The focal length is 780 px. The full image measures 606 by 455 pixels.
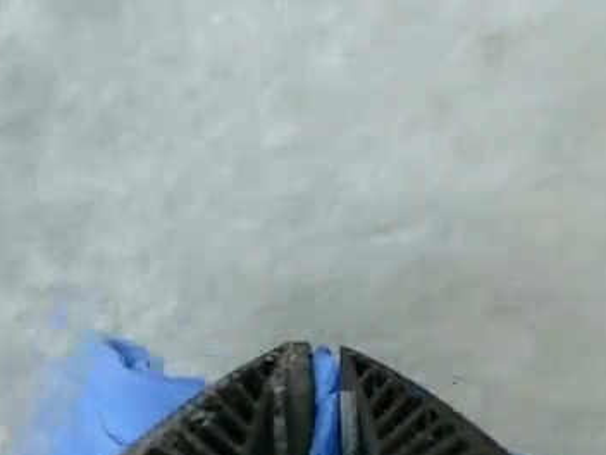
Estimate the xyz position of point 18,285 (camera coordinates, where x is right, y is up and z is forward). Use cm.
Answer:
(-9.4, -1.9, 26.7)

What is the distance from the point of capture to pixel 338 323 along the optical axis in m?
0.280

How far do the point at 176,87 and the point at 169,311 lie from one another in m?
0.080

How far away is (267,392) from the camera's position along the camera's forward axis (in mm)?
120

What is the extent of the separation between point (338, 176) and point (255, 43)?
0.058 meters

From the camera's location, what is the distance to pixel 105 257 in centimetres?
27.2

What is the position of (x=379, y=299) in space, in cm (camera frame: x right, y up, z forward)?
(2.8, -2.6, 28.4)

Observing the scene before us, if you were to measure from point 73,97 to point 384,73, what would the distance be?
114 mm

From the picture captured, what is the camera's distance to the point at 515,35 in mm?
311

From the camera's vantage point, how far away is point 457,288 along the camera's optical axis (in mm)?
289

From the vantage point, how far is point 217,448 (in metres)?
0.107

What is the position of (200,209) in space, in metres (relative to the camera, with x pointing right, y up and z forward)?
(-0.036, 0.006, 0.280)

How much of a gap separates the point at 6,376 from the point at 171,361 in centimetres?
5.2

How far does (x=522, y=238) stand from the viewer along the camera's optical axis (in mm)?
296

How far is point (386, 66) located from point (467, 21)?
0.039 m

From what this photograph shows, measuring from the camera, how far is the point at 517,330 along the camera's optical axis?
0.289 metres

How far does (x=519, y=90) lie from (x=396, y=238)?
79 millimetres

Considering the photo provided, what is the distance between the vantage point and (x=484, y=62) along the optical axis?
307 millimetres
